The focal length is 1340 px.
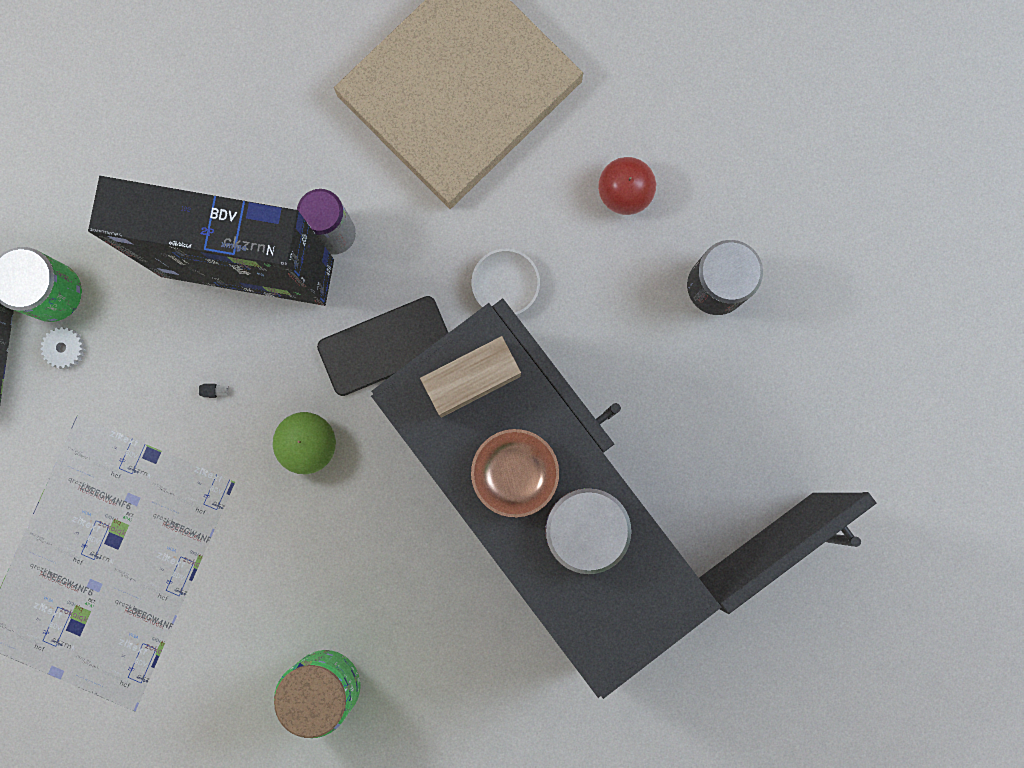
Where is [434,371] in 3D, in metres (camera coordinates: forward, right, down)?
(1.335, -0.077, -0.012)

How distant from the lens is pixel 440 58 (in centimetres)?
163.2

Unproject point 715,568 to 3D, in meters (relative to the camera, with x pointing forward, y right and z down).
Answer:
(1.597, 0.242, 0.219)

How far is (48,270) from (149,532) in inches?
13.14

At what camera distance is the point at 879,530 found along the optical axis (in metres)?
1.63

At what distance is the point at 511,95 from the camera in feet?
5.34

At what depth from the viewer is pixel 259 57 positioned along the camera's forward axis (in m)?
1.67

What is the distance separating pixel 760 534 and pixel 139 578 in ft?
2.45

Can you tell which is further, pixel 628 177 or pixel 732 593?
pixel 628 177

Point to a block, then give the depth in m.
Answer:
[471, 377], 1.335 m

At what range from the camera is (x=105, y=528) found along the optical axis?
1.62 metres

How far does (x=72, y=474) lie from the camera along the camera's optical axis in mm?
1629

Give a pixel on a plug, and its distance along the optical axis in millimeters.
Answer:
[213, 390], 1626 millimeters

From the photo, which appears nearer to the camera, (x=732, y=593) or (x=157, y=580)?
(x=732, y=593)

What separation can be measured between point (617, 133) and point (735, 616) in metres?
0.61

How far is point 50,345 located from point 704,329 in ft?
2.60

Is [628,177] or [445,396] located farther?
[628,177]

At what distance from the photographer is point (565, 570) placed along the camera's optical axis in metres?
1.37

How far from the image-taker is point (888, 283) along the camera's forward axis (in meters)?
1.65
